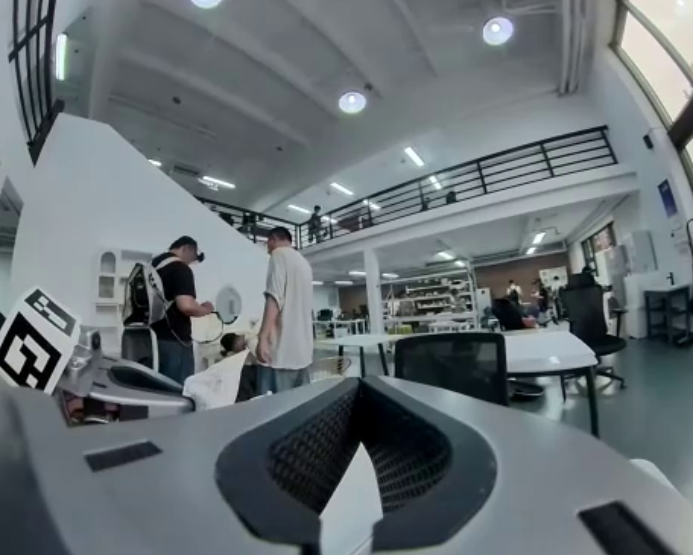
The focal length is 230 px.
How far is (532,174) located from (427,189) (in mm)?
2168

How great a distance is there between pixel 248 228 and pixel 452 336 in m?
6.284

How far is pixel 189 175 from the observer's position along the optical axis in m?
6.580

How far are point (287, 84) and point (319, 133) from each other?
1750mm

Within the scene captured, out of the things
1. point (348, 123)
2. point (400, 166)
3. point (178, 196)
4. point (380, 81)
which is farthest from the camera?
point (400, 166)

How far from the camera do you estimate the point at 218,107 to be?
15.214ft

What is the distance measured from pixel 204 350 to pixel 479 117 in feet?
21.751

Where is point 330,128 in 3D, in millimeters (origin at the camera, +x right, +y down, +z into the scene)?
(-505, -4265, 5811)

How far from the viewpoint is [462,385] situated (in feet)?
2.700

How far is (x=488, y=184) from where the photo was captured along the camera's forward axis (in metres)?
3.713

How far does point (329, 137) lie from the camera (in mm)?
5936

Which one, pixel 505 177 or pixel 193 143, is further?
pixel 193 143

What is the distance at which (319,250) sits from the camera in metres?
6.208

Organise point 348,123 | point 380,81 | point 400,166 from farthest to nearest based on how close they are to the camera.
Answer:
point 400,166
point 348,123
point 380,81

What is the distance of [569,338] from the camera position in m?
1.169

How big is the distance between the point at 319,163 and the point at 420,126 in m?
3.119

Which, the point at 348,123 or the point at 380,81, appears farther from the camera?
the point at 348,123

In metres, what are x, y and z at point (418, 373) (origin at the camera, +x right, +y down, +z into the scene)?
(0.310, 0.421, 0.932)

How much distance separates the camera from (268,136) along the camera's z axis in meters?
5.877

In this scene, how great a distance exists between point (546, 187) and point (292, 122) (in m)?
6.220

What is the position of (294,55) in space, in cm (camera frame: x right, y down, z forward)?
(-122.8, -479.2, 367.6)

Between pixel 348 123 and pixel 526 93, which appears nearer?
pixel 526 93

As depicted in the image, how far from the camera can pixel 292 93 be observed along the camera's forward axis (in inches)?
182.87
